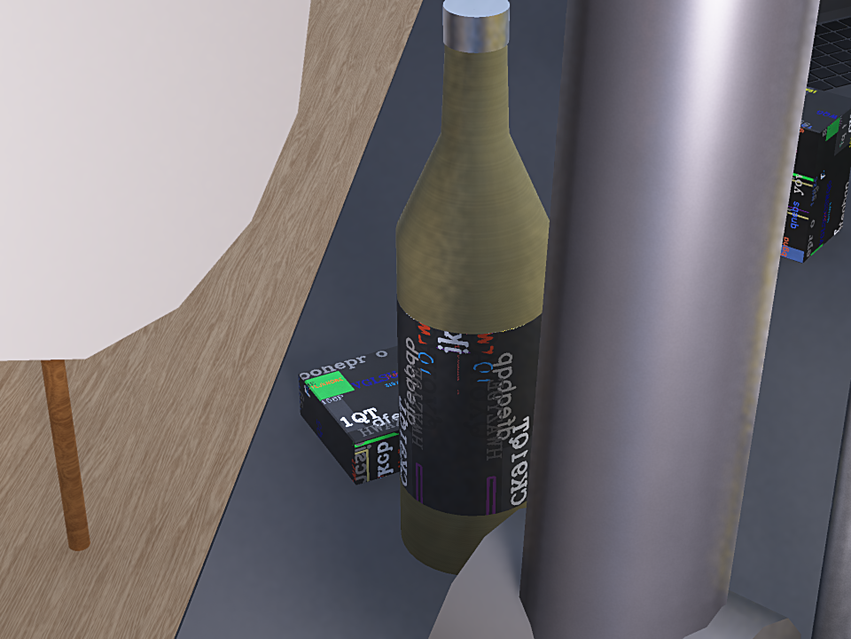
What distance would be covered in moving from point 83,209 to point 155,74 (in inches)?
1.02

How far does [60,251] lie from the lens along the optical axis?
11.11 inches

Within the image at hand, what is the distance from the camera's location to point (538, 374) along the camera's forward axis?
22.71 inches

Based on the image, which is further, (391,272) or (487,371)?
(391,272)

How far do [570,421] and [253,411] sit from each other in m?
1.910

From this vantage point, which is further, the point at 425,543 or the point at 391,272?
the point at 391,272

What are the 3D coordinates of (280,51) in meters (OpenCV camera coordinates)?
(-0.026, -0.049, 0.309)

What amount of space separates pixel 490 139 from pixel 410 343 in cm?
11.3

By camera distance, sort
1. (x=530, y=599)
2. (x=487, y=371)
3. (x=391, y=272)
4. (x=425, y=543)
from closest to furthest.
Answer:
(x=530, y=599) → (x=487, y=371) → (x=425, y=543) → (x=391, y=272)

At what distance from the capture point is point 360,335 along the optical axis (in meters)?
1.088

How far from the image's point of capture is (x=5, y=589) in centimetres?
211.9

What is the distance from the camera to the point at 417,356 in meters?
0.829

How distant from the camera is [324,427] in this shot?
38.44 inches

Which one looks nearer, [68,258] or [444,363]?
[68,258]

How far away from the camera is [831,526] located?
697 millimetres

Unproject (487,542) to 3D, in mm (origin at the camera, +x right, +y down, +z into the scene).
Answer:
(23, 85, 642)

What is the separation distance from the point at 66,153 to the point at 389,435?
67.8cm

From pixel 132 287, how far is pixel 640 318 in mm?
261

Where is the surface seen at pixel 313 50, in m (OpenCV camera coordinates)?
(-0.236, -0.567, 3.569)

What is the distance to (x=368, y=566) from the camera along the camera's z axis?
2.933ft

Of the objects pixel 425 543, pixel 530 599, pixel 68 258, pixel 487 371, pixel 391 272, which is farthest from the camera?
pixel 391 272

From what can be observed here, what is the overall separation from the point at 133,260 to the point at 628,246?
0.826 feet

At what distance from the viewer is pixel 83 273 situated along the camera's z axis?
0.946ft
